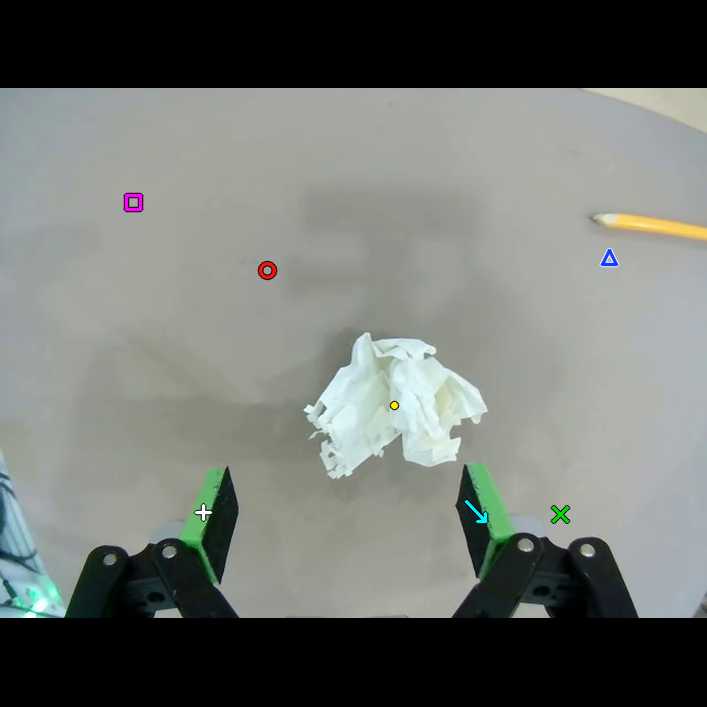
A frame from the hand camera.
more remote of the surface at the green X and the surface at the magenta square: the surface at the green X
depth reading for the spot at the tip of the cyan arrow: 10.1 cm
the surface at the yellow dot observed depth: 15.9 cm
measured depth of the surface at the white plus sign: 10.6 cm
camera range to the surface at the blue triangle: 17.0 cm
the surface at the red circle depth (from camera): 17.6 cm
